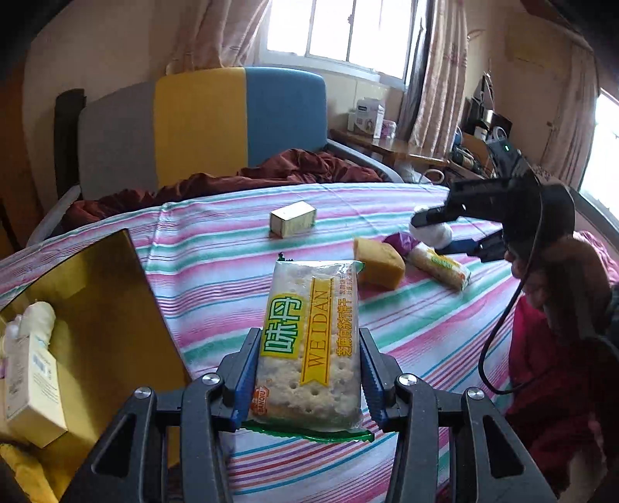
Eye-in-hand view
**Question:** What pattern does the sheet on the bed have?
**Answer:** It has stripes in pink, green, blue and white.

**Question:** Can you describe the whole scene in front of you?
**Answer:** I'm holding a packaged food item between my jaws above a bed with several small items on it. A box with a gold-coloured inside is on the left, and a person's hand is holding another black gripper device on the right. Behind the bed there are windows, curtains and a cluttered table.

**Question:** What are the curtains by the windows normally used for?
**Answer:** Blocking light and giving privacy

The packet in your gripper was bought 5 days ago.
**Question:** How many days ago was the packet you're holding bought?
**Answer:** It was bought 5 days ago.

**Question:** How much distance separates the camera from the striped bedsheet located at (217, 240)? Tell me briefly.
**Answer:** The striped bedsheet located at (217, 240) sits about 31.6 centimeters away.

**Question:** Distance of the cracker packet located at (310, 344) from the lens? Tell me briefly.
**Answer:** 10.1 centimeters, roughly.

